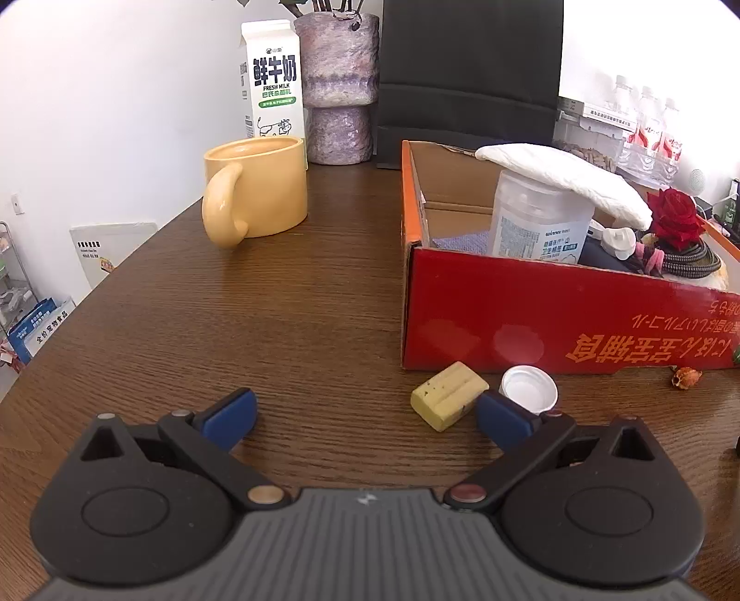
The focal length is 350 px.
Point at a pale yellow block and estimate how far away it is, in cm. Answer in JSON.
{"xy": [447, 395], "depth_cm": 14.9}
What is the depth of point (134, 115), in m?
0.555
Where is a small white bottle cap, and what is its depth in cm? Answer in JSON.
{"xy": [530, 389], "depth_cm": 15.2}
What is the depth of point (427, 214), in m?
0.332
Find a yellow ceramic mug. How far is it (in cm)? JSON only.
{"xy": [257, 190], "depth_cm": 26.9}
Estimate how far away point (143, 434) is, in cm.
7.9
